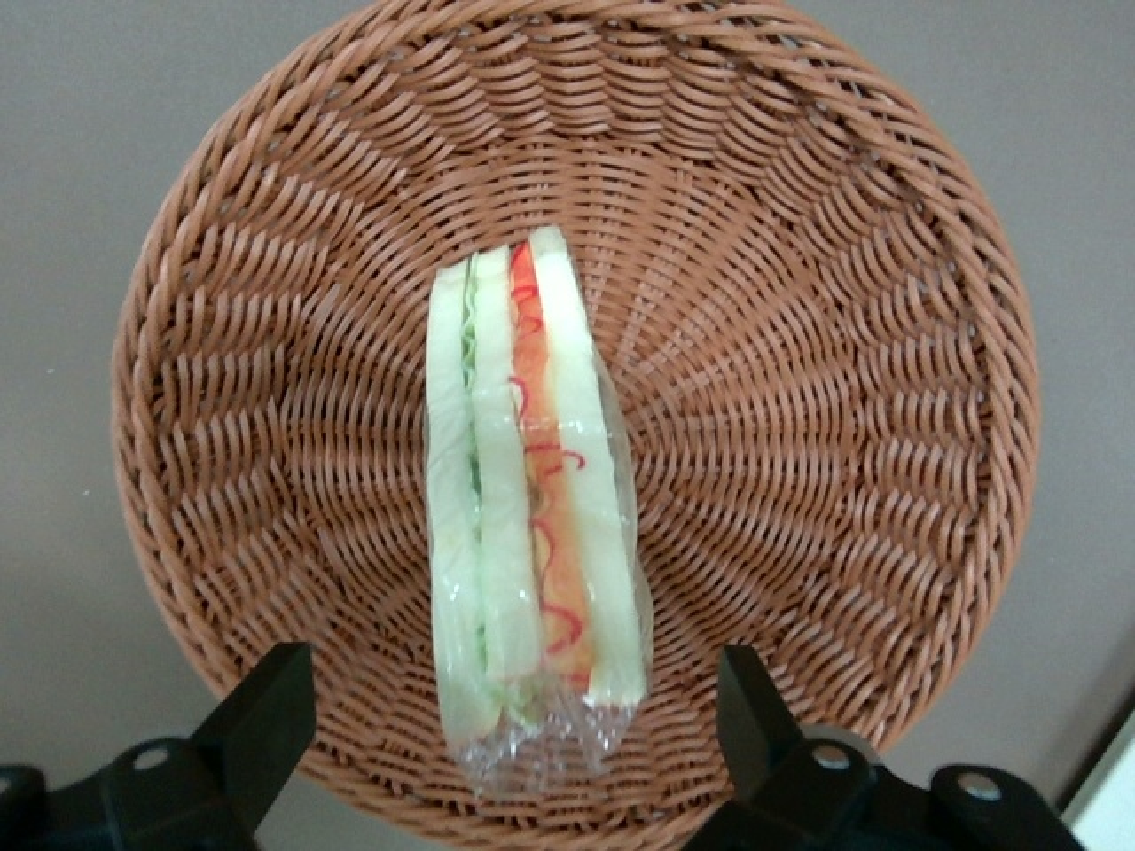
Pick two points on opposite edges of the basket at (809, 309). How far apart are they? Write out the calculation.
Physical size ~ 28.8 cm
Edges: (114, 424), (1036, 424)
Apparent size = 1036 - 114 = 922 px
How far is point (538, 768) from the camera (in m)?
0.27
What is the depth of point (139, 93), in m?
0.25
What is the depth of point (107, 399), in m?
0.27
